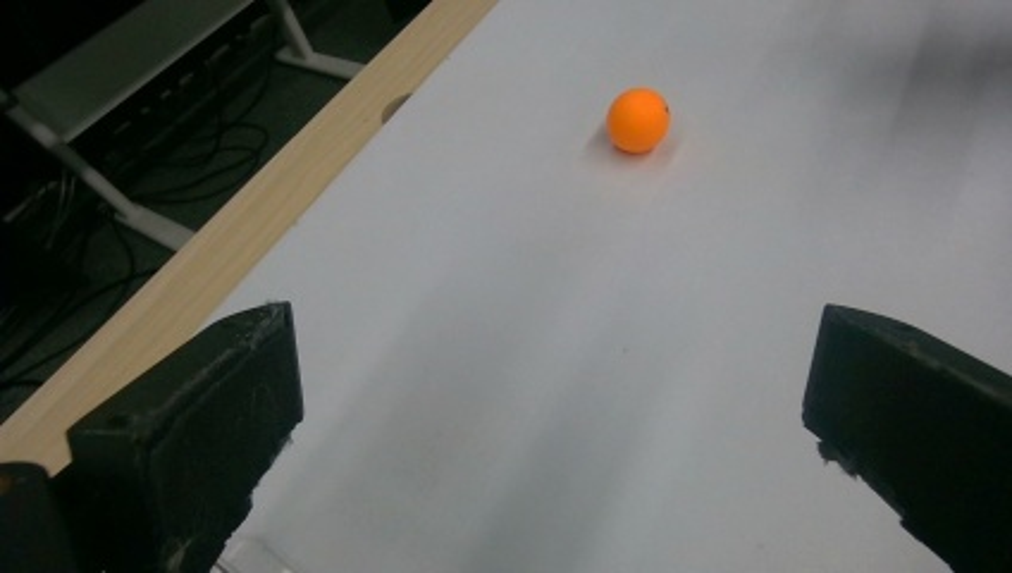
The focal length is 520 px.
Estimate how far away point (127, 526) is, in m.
0.055
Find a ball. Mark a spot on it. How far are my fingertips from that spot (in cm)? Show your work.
Where the fingertips would meet: at (550, 321), depth ≈ 11.4 cm
Ball: at (638, 118), depth ≈ 32.5 cm
Ahead = object depth - fingertip depth = 32.5 - 11.4 = 21.1 cm
Right of the fingertips ≈ 7.4 cm
Down from the fingertips ≈ -11.3 cm
Straight-line distance = sqrt(ahead^2 + right^2 + down^2) = sqrt(21.1^2 + 7.4^2 + (-11.3)^2) = 25.1 cm
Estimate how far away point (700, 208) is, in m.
0.322
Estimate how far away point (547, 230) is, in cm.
33.5
